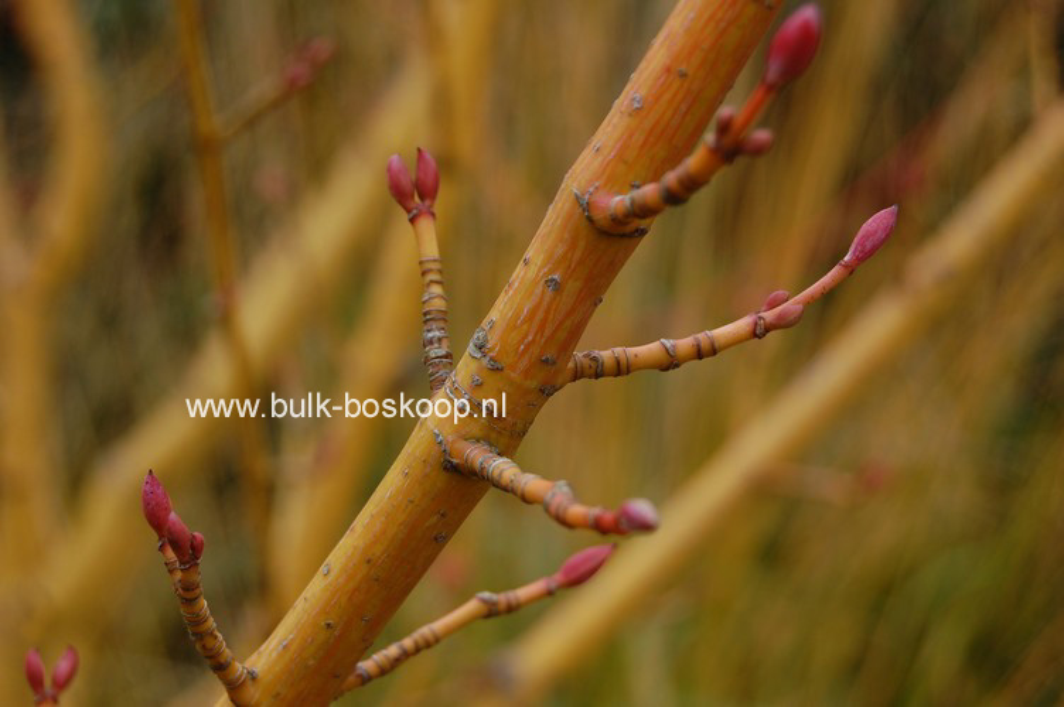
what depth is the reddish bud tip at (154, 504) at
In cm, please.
20.4 cm
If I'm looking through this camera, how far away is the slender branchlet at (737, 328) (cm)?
21.4 cm
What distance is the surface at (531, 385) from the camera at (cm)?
22.4 cm
